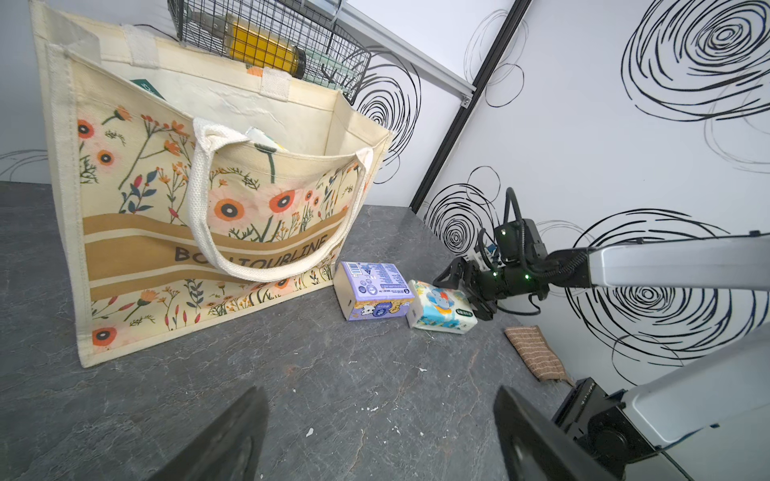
<question>Facing the lens head-on, would the canvas bag at (204, 217) be off to your left or right?</question>
<answer>right</answer>
<question>Is the claim 'the canvas bag at (204, 217) is not on the left side of the photo' correct?</question>
<answer>no</answer>
